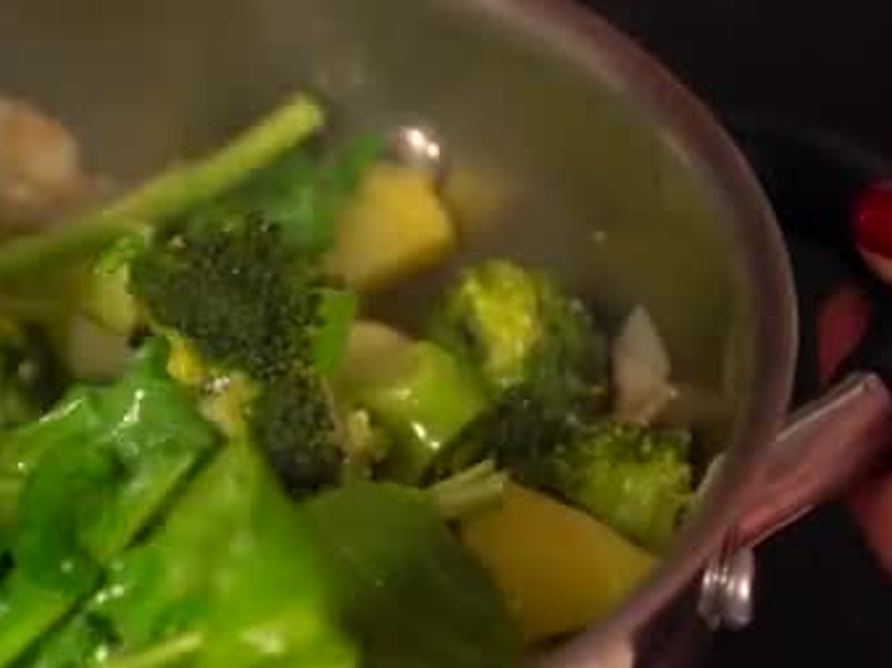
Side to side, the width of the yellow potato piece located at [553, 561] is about 21 millimetres.
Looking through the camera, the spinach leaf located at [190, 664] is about 486 millimetres away.
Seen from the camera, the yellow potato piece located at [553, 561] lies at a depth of 549 millimetres.
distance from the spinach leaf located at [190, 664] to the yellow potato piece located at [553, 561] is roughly 86 millimetres
